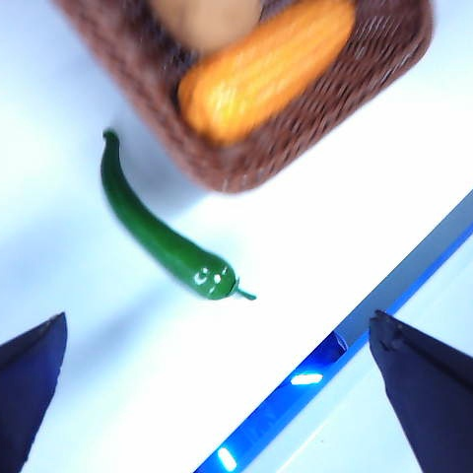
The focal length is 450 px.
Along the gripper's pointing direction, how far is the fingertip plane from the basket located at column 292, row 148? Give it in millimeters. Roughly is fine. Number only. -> 151
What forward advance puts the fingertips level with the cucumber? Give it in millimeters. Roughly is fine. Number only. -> 175
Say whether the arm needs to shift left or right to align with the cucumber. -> left
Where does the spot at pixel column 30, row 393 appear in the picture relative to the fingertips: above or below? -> below
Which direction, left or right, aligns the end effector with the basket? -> right
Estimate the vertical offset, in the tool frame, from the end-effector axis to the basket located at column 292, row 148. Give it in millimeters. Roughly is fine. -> up 28
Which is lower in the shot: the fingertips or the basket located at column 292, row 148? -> the fingertips
